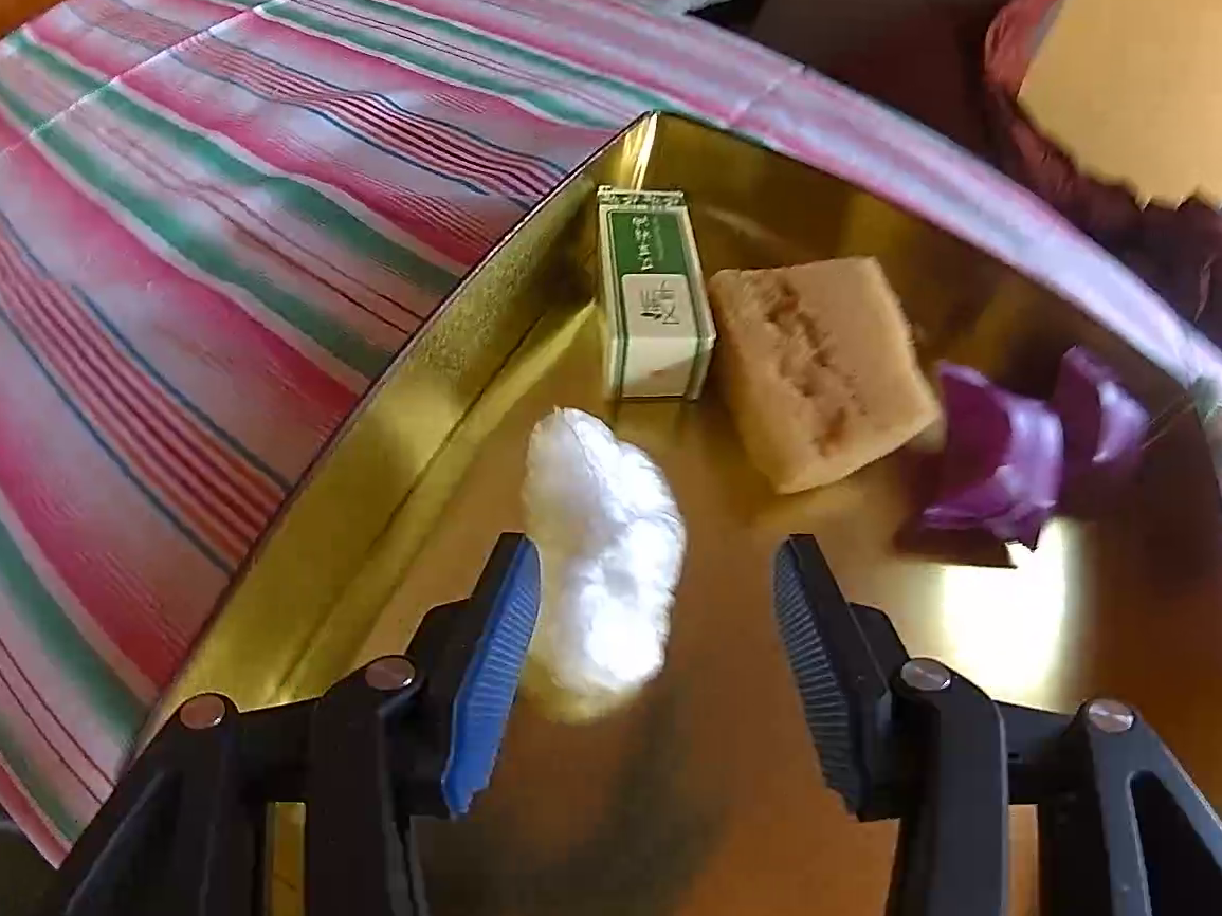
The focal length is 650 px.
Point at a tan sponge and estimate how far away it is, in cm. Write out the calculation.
Pixel: (818, 366)
Endpoints: (779, 267), (858, 470)
Apparent size = sqrt((858 - 779)^2 + (470 - 267)^2) = 218 px
Real size: about 6.8 cm
Distance from the camera = focal length * real size / apparent size = 650 * 6.8 / 218 = 20.3 cm
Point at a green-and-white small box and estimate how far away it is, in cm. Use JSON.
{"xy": [655, 303], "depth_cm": 19.2}
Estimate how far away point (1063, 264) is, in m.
0.348
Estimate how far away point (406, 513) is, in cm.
16.6
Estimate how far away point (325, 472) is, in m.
0.118
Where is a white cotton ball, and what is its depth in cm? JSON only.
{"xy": [606, 569], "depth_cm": 13.9}
